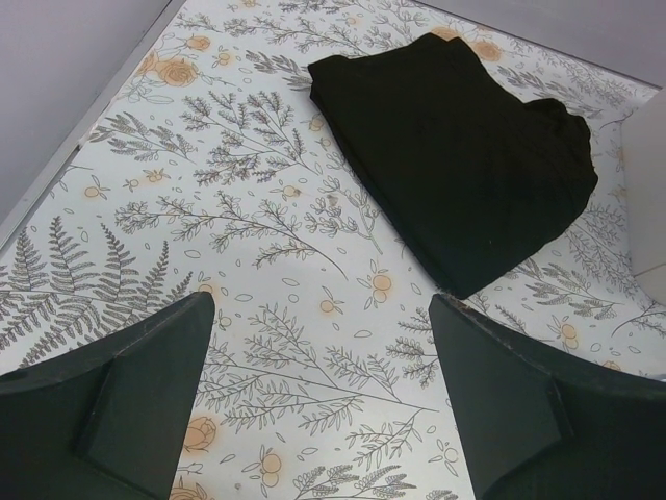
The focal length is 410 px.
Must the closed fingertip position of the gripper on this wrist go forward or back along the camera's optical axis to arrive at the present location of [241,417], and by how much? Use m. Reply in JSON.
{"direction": "forward", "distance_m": 0.084}

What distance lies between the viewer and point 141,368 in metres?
0.094

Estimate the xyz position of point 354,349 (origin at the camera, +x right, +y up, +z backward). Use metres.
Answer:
(0.019, -0.061, -0.259)

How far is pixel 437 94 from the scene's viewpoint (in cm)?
33.7

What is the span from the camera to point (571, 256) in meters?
0.314

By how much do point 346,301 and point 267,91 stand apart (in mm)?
187

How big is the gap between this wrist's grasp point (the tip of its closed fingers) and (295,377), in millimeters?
114

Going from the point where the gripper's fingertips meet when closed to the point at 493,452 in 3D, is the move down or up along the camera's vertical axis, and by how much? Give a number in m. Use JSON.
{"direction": "down", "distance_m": 0.030}

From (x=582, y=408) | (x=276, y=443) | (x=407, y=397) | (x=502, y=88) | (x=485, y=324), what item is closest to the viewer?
(x=582, y=408)

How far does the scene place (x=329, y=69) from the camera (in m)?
0.314

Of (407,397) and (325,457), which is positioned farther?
(407,397)

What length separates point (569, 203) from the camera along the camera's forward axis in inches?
11.62

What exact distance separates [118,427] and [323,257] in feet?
0.672

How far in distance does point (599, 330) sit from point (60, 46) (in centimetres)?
44.8

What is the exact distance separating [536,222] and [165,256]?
0.845 ft

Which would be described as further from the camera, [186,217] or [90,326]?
[186,217]

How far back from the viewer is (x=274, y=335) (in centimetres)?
25.5

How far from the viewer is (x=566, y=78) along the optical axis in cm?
40.1

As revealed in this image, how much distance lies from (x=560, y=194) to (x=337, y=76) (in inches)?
7.39

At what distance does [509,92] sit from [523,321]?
22.3 cm

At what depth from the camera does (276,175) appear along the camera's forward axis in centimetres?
30.3

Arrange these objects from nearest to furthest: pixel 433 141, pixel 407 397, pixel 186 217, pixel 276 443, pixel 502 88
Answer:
pixel 276 443, pixel 407 397, pixel 186 217, pixel 433 141, pixel 502 88

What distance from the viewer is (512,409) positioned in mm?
87

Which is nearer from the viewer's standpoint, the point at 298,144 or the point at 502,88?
the point at 298,144

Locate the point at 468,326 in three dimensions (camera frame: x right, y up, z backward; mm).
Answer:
(40, -20, -113)

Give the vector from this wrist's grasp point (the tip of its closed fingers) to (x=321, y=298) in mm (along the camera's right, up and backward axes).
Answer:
(-1, -11, -120)

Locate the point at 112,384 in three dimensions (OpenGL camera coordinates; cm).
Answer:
(-4.3, -2.6, -8.2)
